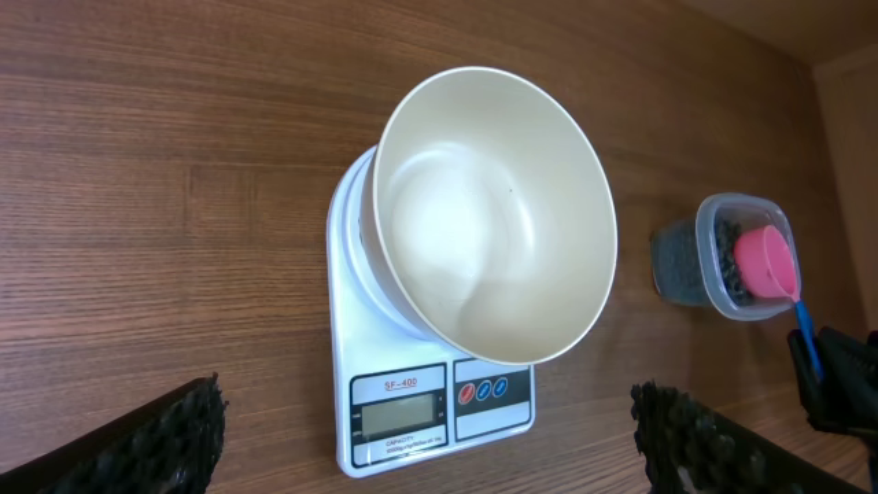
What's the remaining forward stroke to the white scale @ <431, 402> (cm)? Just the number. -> 14.8
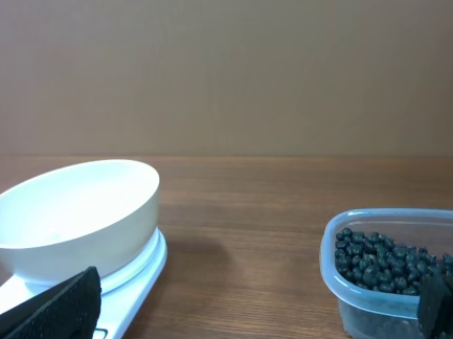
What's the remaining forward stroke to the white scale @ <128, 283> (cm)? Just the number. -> 17.7
